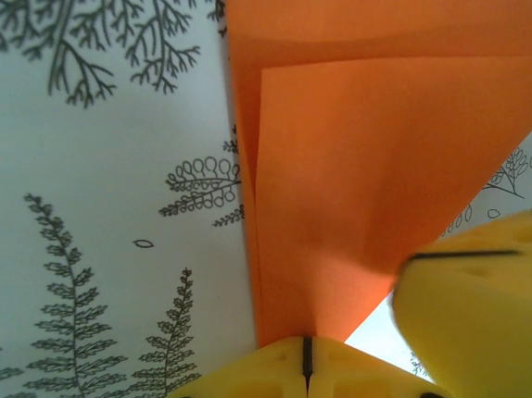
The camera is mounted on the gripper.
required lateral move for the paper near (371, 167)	Right
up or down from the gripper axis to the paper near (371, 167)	Up
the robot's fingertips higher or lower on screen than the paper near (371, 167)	Lower
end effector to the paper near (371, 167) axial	0.9cm
